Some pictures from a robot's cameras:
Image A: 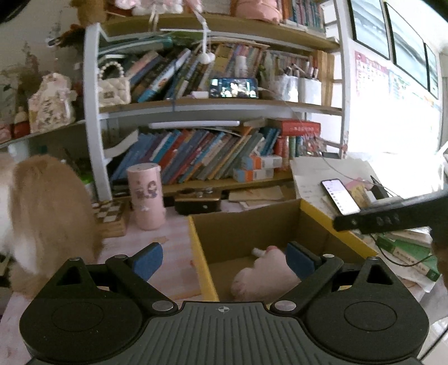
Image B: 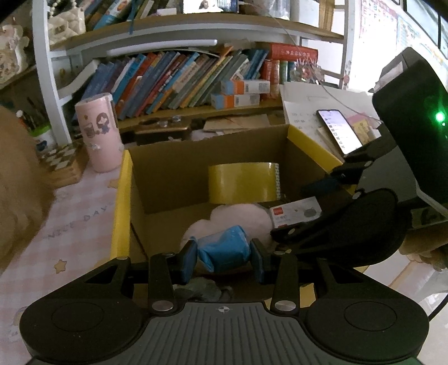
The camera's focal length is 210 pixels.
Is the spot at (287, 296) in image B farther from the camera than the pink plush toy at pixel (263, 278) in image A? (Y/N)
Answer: N
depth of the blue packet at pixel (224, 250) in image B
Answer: 14.5 cm
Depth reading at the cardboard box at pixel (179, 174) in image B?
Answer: 28.4 cm
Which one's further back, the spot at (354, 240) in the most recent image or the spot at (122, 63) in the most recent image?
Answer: the spot at (122, 63) in the most recent image
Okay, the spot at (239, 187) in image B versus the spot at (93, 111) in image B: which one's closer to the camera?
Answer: the spot at (239, 187) in image B
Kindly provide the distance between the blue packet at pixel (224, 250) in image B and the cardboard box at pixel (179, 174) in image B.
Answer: 16.6 cm
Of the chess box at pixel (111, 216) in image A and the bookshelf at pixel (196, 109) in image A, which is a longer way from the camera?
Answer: the bookshelf
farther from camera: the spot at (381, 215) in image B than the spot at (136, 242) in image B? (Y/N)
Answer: N
